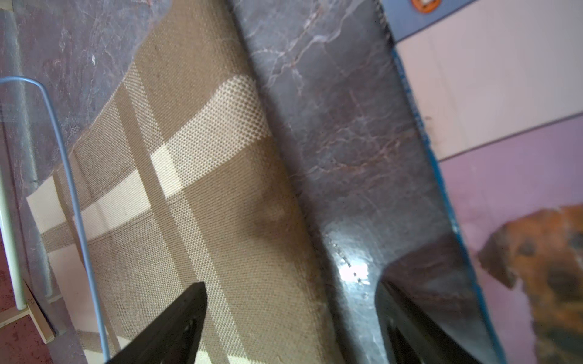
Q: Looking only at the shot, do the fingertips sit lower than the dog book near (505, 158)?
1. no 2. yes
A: 2.
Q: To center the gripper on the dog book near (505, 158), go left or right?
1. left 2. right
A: 2.
